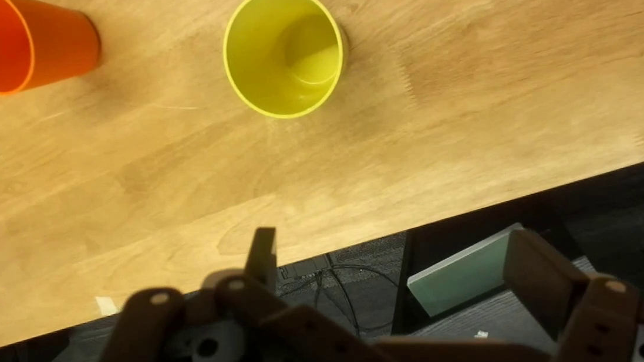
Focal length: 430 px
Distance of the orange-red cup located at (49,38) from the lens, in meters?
0.326
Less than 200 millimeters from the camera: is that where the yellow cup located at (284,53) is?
No.
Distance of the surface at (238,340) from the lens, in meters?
0.114
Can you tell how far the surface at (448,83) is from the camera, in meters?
0.329
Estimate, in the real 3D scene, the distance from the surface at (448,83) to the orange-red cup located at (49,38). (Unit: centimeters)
30.5
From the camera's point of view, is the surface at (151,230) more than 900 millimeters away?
No.
